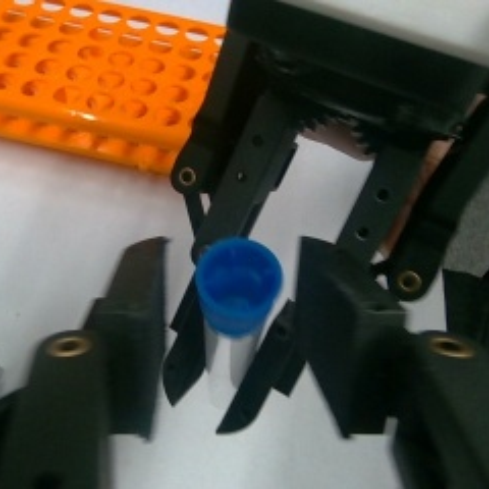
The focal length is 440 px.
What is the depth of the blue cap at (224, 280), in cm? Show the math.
True span: about 1.5 cm
Edges: (198, 268), (271, 304)
Apparent span = sqrt((271 - 198)^2 + (304 - 268)^2) = 81 px
Distance from the camera = focal length * true span / apparent span = 440 * 1.5 / 81 = 8.1 cm
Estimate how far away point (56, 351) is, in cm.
6.9
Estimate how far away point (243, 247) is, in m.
0.08
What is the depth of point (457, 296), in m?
0.41
